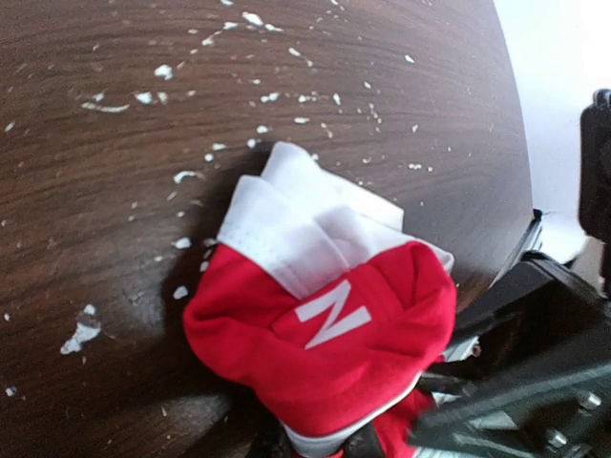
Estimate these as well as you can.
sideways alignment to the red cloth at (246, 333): Left 1.7 cm.
